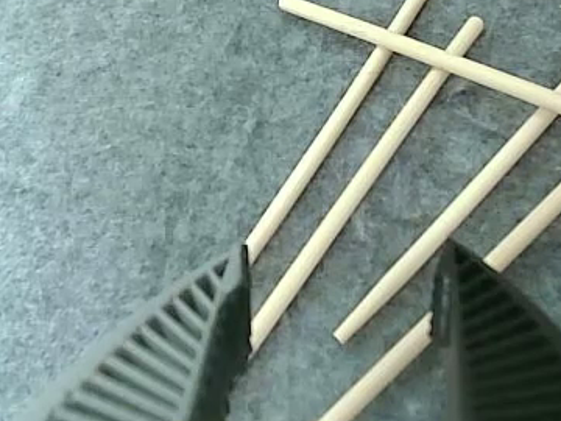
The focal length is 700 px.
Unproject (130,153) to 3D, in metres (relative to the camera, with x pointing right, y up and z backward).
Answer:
(-0.048, 0.018, -0.227)

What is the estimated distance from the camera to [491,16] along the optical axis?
22.5 centimetres

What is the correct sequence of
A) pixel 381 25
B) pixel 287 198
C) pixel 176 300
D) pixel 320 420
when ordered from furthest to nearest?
pixel 381 25, pixel 287 198, pixel 320 420, pixel 176 300

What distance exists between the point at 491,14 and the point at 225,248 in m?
0.115

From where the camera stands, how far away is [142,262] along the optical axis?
213 millimetres

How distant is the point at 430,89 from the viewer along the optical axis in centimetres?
21.4

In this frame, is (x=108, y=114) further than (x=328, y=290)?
Yes

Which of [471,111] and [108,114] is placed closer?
[471,111]

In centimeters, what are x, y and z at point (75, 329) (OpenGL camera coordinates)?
(-5.9, -3.4, -20.9)

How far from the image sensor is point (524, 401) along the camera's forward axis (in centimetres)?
9.0

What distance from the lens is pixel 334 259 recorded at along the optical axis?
20.2cm

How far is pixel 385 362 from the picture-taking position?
0.187m

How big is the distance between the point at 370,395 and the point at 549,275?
0.058m

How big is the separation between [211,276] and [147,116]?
123mm

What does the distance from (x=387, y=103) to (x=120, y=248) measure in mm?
93

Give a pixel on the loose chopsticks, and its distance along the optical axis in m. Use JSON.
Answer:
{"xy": [525, 89], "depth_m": 0.206}

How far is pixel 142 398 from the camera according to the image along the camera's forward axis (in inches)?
3.70

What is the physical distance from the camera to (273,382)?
0.633ft
